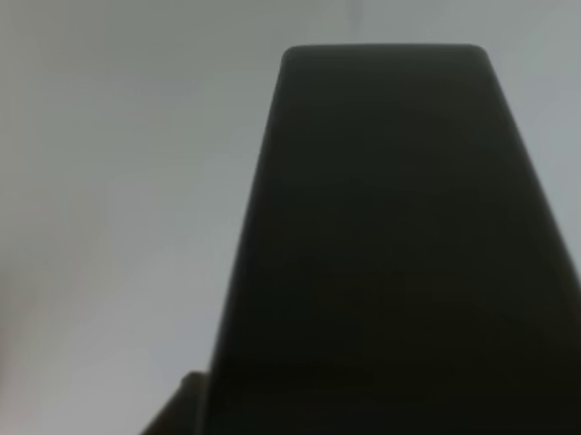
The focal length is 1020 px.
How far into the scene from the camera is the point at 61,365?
0.965 ft

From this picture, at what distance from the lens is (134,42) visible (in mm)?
256

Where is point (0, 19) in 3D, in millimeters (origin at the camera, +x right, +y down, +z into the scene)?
(-71, -49, 253)

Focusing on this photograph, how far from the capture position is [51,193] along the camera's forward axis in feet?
0.894

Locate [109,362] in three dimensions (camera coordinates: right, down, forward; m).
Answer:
(-0.050, 0.040, 0.294)

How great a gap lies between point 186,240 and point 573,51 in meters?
0.114

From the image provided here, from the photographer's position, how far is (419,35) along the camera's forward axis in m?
0.255

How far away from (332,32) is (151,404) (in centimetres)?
12.0

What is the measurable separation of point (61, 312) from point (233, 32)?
0.303 ft

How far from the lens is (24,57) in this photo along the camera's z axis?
25.7cm

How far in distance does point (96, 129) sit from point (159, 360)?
7.0 cm

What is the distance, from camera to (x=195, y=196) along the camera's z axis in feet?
0.895

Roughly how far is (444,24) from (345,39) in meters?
0.025

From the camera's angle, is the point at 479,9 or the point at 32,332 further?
the point at 32,332

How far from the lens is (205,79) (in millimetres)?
259

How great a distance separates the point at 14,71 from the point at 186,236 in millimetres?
61

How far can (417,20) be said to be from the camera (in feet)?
0.831

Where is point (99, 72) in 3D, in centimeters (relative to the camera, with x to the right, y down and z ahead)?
(-4.8, -3.7, 25.9)

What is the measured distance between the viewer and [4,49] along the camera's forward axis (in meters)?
0.257
